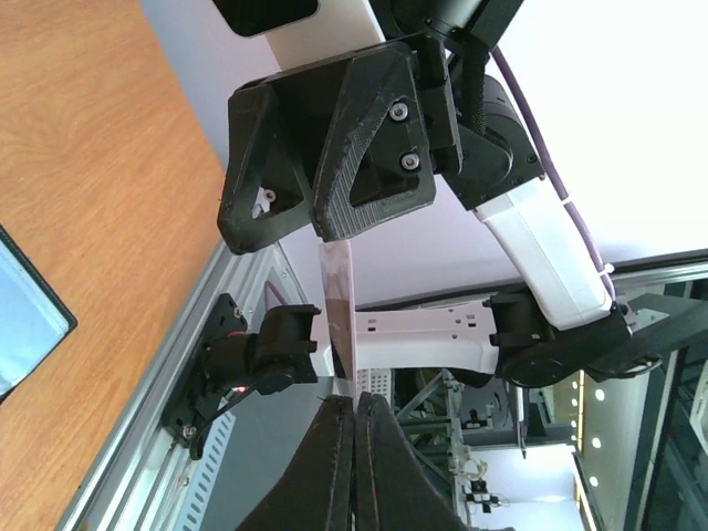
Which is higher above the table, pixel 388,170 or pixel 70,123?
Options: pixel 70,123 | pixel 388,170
pixel 388,170
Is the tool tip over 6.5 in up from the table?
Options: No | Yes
Yes
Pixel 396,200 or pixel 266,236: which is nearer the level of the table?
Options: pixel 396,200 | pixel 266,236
pixel 266,236
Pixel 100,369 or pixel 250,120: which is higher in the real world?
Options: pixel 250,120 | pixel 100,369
pixel 250,120
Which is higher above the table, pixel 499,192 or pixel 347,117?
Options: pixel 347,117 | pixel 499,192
pixel 499,192
